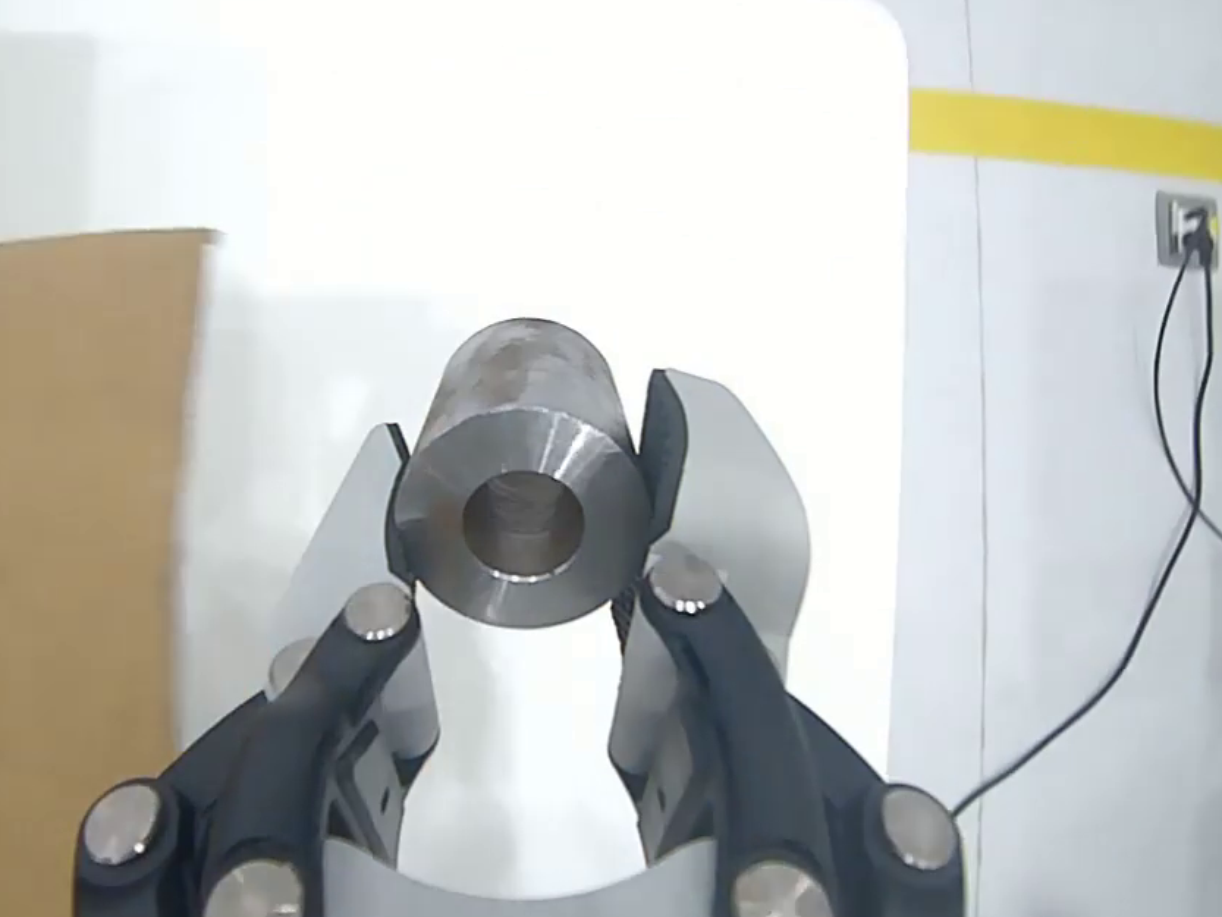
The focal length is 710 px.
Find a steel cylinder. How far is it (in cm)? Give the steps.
Pixel: (522, 503)
Endpoints: (393, 512), (631, 444)
Size in the image = √((631 − 393)² + (512 − 444)²) = 248 px
True size ≈ 3.8 cm
Distance = focal length × true size / size in the image = 710 × 3.8 / 248 = 10.9 cm
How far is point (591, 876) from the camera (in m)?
0.335
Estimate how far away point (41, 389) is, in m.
0.163
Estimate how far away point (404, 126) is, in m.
0.339
